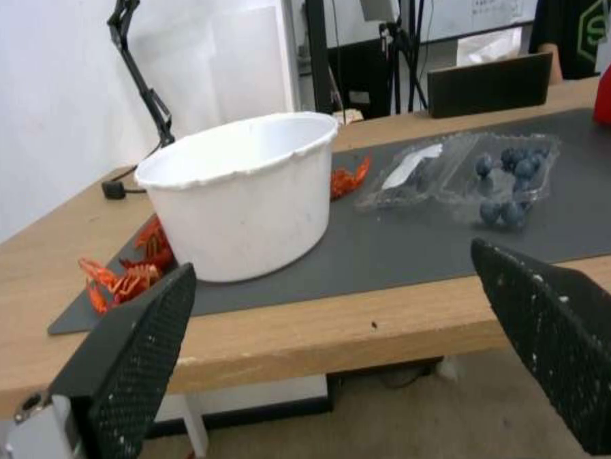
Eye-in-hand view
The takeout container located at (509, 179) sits 42.7 centimeters from the camera.
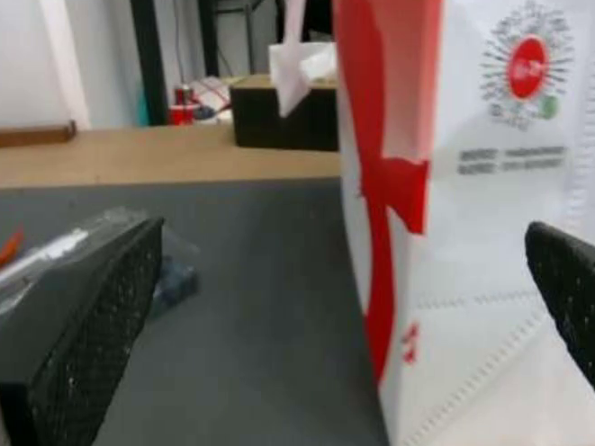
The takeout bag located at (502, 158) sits 21.3 centimeters from the camera.
